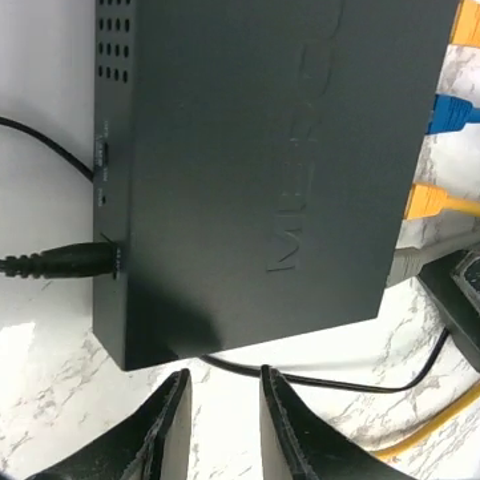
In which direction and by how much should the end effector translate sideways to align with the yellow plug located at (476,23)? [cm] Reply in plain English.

Roughly 8.3 centimeters to the right for the yellow plug located at (476,23).

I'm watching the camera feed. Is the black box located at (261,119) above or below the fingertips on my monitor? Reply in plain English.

In the camera image, the black box located at (261,119) is above the fingertips.

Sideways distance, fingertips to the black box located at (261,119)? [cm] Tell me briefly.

Just about 1.0 centimeters to the right.

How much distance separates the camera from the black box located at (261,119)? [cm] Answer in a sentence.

I'd say 12.9 centimeters.

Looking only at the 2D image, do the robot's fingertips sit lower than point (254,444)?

No.

